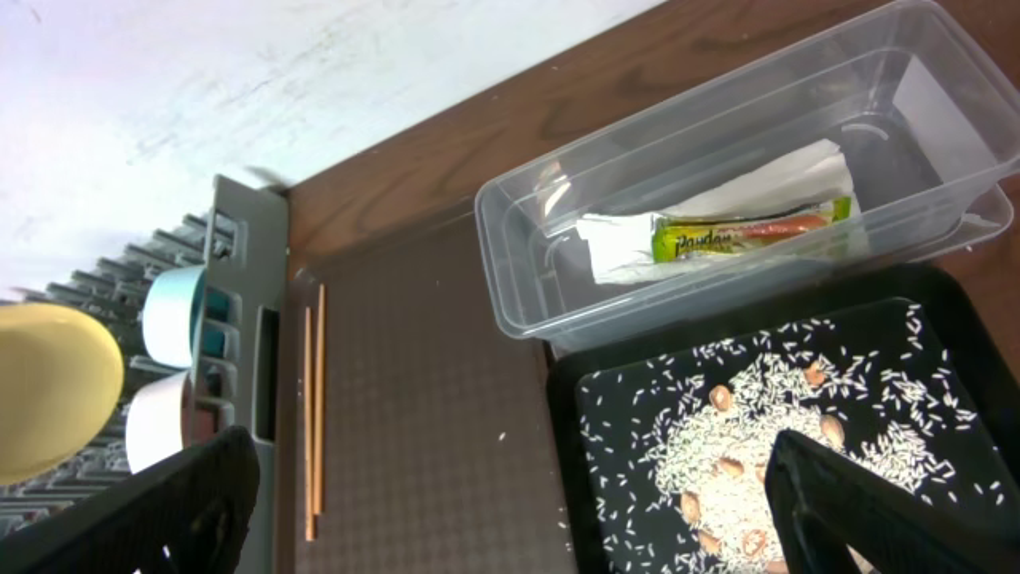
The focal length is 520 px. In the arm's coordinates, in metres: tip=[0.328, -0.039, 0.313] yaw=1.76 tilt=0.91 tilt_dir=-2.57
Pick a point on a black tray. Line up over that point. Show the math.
Black tray: at (918, 284)
Where the gripper would land: (704, 492)
Gap right in the picture ≈ 0.152 m
Gap up in the picture ≈ 0.126 m
Picture right, in the arm's axes = (cos(yaw), sin(yaw)) = (cos(1.76), sin(1.76)) = (-0.188, 0.982)
Picture up, in the arm's axes = (-sin(yaw), cos(yaw)) = (-0.982, -0.188)
Move = gap right × picture right + gap up × picture up = 0.152 × (-0.188, 0.982) + 0.126 × (-0.982, -0.188) = (-0.152, 0.126) m
Goal = tip + move = (0.328, -0.039) + (-0.152, 0.126) = (0.176, 0.087) m
Length of the move = √((-0.152)² + 0.126²) = 0.197 m
Already lined up (within 0.02 m)? 0.197 ≥ 0.02, so no
